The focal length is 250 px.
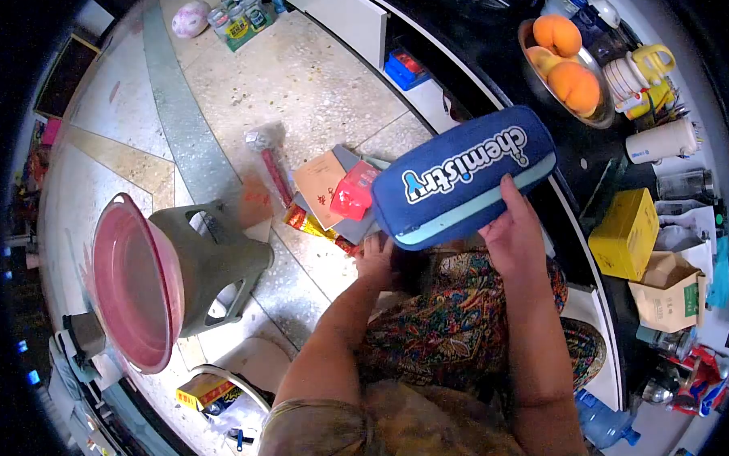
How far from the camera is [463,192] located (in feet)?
0.799

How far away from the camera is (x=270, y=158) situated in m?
0.673

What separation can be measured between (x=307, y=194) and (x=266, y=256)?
0.231 m

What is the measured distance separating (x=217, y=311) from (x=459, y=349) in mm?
777

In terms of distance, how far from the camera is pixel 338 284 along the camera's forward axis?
27.74 inches

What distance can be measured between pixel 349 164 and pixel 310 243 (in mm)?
247

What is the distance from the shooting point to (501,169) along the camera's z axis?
230 millimetres

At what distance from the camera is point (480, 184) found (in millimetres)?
239

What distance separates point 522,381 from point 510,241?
0.182 metres

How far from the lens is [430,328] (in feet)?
1.009

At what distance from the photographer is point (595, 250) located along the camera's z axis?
28.1 cm

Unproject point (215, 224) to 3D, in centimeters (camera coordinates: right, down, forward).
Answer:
(-48.9, -1.7, 70.8)

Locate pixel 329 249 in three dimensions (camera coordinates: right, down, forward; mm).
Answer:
(-100, 60, 701)

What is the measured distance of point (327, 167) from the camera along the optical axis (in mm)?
648

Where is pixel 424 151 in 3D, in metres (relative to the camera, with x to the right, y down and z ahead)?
(0.064, -0.084, 0.257)

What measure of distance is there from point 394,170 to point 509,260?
160mm

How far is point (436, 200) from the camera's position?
0.251 metres

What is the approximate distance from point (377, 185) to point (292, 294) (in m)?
0.551
